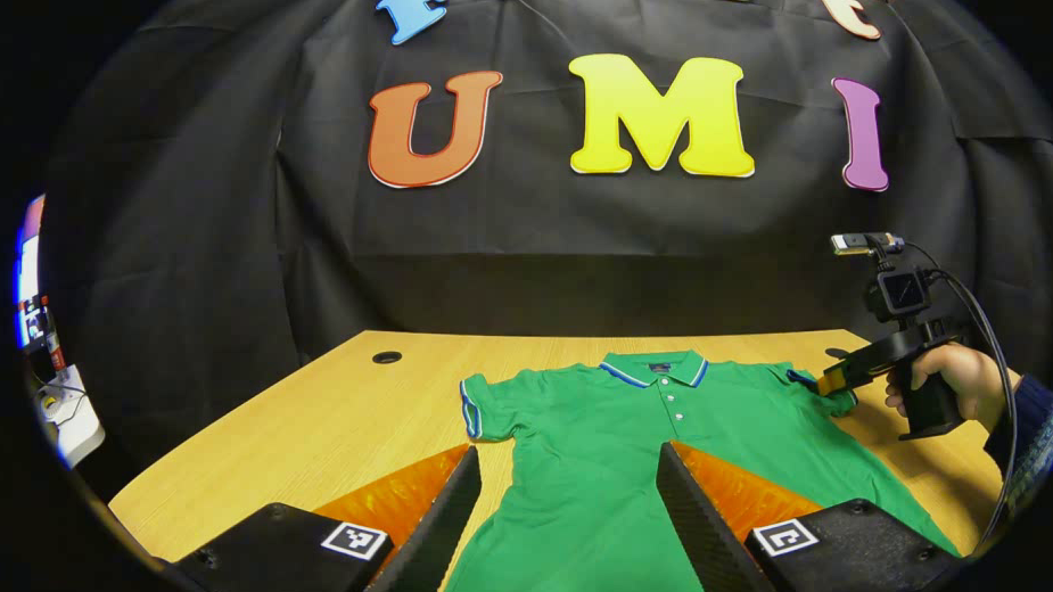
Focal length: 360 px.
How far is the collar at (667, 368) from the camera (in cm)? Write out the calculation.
Actual span ≈ 15.3 cm
Opposite edges: (602, 368), (706, 368)
Apparent span = 706 - 602 = 104 px
Depth = focal length × actual span / apparent span = 360 × 15.3 / 104 = 53.0 cm
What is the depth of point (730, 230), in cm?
59.6
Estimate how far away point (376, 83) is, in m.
0.590
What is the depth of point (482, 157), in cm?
61.3
